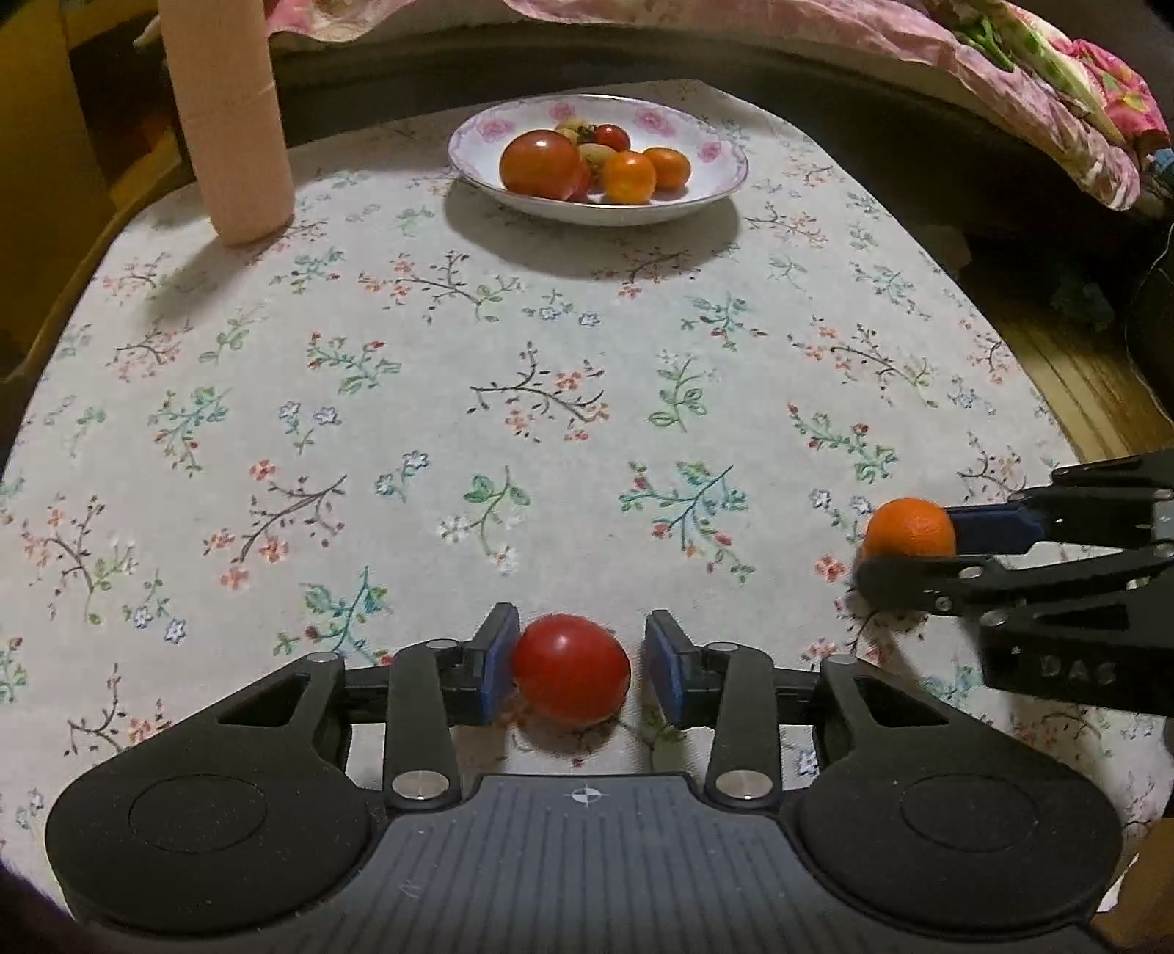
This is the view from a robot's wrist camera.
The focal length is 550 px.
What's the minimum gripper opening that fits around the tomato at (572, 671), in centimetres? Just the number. 3.1
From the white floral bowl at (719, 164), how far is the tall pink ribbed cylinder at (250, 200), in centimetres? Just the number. 28.5
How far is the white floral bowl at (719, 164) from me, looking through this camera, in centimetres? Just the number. 29.2
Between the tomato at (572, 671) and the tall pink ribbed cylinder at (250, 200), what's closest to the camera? tomato
